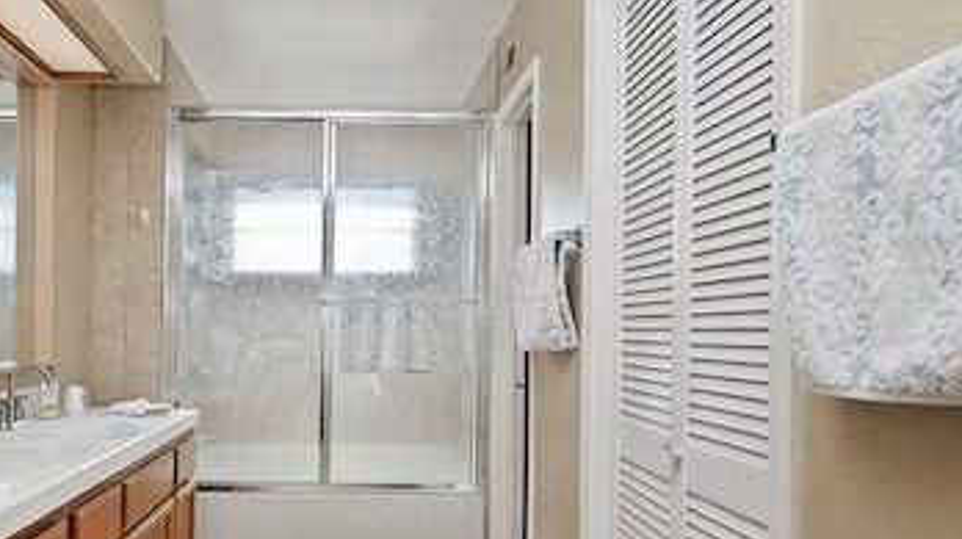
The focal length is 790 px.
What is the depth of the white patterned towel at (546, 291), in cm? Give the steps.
Opposite edges: (546, 234), (545, 352)
Real size ≈ 35.2 cm
Apparent size = √((546 - 545)² + (352 - 234)²) = 118 px
Distance from the camera = focal length × real size / apparent size = 790 × 35.2 / 118 = 235.7 cm
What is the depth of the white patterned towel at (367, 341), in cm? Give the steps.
Opposite edges: (366, 299), (360, 374)
Real size ≈ 37.8 cm
Apparent size = √((366 - 360)² + (374 - 299)²) = 75 px
Distance from the camera = focal length × real size / apparent size = 790 × 37.8 / 75 = 398.2 cm
